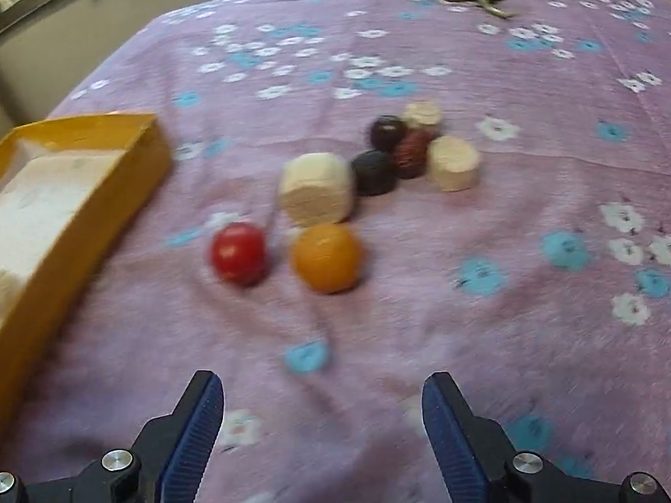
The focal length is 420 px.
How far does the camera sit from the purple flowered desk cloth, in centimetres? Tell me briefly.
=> 15.9 centimeters, roughly.
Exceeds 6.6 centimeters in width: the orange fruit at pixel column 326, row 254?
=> no
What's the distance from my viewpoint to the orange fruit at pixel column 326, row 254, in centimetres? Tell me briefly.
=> Around 17.9 centimeters.
